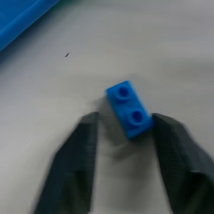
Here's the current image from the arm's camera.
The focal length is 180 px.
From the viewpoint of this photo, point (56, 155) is 7.1 centimeters away.
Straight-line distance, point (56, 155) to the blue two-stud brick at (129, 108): 4.7 centimeters.
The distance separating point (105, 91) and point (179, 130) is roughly 5.2 centimeters.
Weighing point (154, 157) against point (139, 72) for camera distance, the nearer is point (154, 157).
